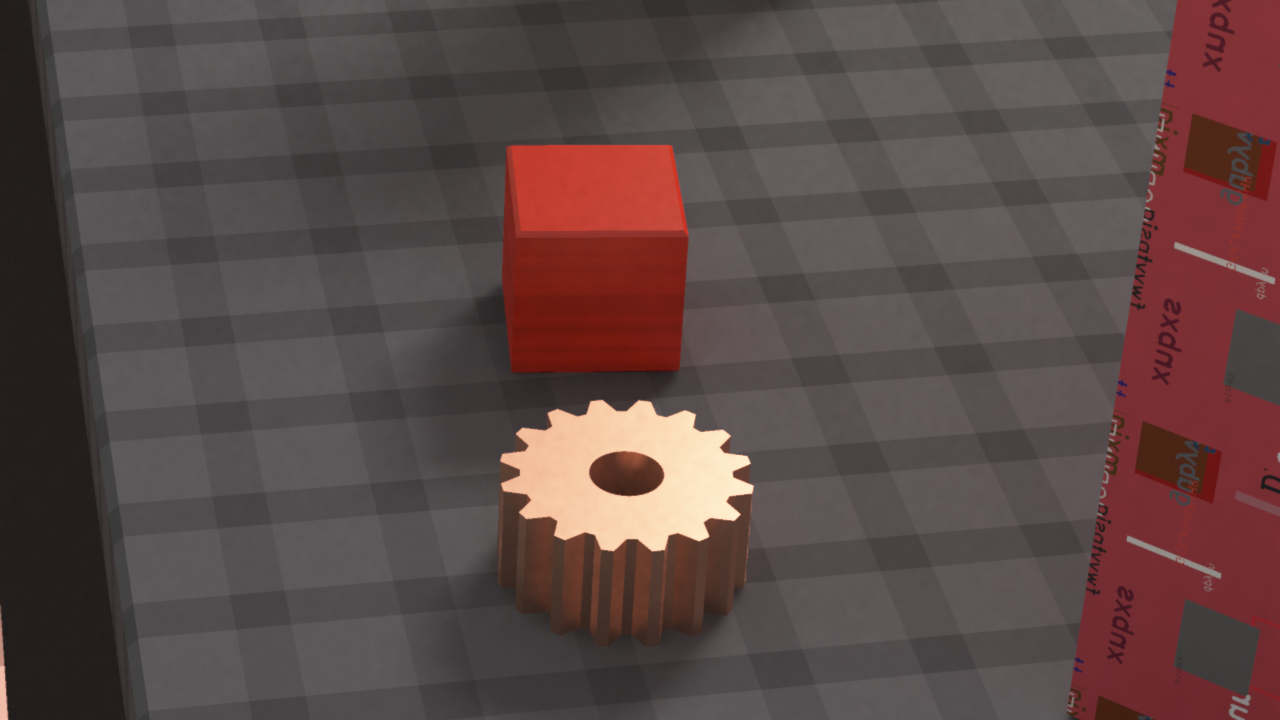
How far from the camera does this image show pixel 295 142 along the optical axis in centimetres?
75.3

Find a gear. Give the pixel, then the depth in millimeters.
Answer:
(623, 522), 615 millimeters

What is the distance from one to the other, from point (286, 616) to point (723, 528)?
0.256 feet

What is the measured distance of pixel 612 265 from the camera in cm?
67.4

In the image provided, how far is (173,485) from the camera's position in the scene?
2.139ft

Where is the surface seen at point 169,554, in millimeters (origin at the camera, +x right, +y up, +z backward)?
(-84, -35, -635)

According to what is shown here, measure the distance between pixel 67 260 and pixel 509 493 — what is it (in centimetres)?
16.0

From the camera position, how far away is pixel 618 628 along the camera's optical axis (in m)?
0.62

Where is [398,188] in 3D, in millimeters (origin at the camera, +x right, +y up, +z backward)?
(-50, 36, -740)

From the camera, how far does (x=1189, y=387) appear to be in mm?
564

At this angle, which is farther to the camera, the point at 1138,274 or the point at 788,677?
the point at 788,677

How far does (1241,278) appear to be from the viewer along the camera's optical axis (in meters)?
0.55

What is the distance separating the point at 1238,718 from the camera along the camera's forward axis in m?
0.59

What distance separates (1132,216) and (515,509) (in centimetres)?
18.4

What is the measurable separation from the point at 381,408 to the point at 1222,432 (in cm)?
18.0

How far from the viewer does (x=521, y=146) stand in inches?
27.30

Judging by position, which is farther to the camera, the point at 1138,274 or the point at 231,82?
the point at 231,82

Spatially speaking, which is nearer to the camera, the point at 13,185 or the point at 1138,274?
the point at 1138,274
